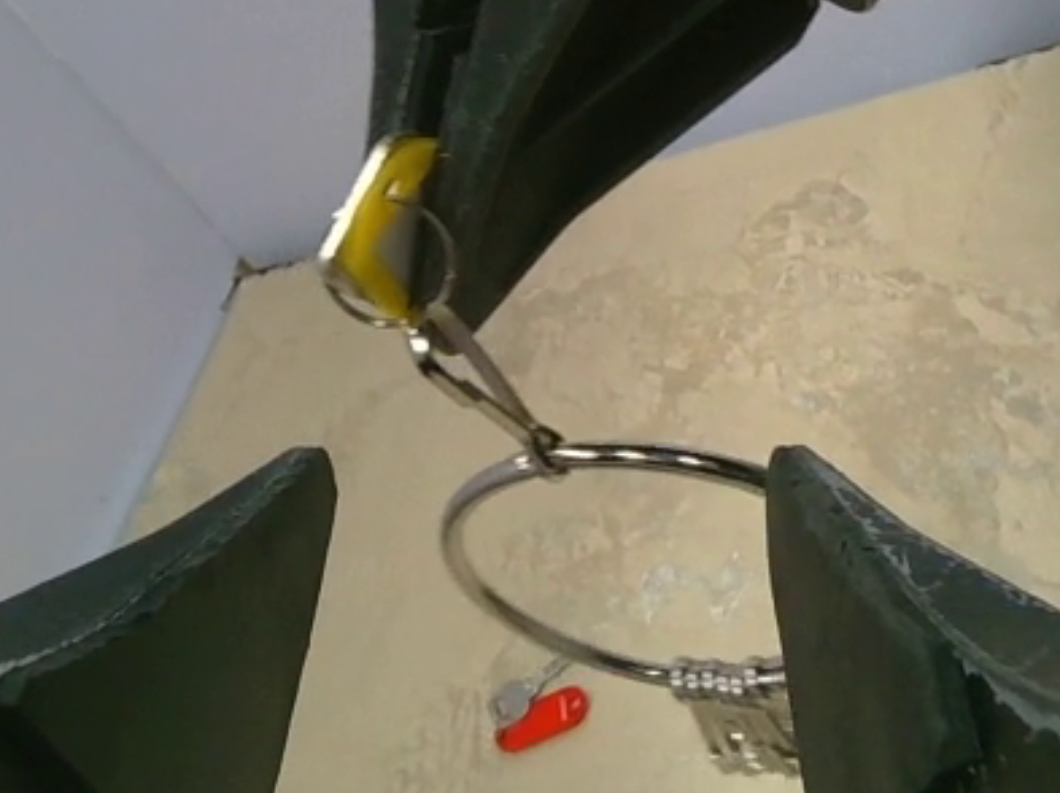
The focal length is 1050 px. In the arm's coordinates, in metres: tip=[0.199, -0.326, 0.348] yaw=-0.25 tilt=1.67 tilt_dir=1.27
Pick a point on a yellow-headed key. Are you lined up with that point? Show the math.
Yellow-headed key: pixel (365, 249)
Where the gripper would land, going straight down: below the image
Gap right in the image ≈ -0.007 m
Gap up in the image ≈ 0.012 m
Image right, in the arm's axes = (cos(yaw), sin(yaw)) = (cos(-0.25), sin(-0.25)) = (0.969, -0.247)
Image up, in the arm's axes = (-sin(yaw), cos(yaw)) = (0.247, 0.969)
Move = gap right × image right + gap up × image up = -0.007 × (0.969, -0.247) + 0.012 × (0.247, 0.969) = (-0.004, 0.013) m
New position = tip + move = (0.199, -0.326) + (-0.004, 0.013) = (0.195, -0.313) m
Distance to move = √((-0.004)² + 0.013²) = 0.014 m
Lined up (within 0.02 m)? 0.014 < 0.02, so yes
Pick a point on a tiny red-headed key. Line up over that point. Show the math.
Tiny red-headed key: pixel (556, 713)
Where the gripper would land, going straight down: below the image
Gap right in the image ≈ -0.167 m
Gap up in the image ≈ 0.149 m
Image right, in the arm's axes = (cos(yaw), sin(yaw)) = (cos(-0.25), sin(-0.25)) = (0.969, -0.247)
Image up, in the arm's axes = (-sin(yaw), cos(yaw)) = (0.247, 0.969)
Move = gap right × image right + gap up × image up = -0.167 × (0.969, -0.247) + 0.149 × (0.247, 0.969) = (-0.125, 0.186) m
New position = tip + move = (0.199, -0.326) + (-0.125, 0.186) = (0.074, -0.140) m
Distance to move = √((-0.125)² + 0.186²) = 0.224 m
Lined up before the move (within 0.02 m)? 0.224 ≥ 0.02, so no
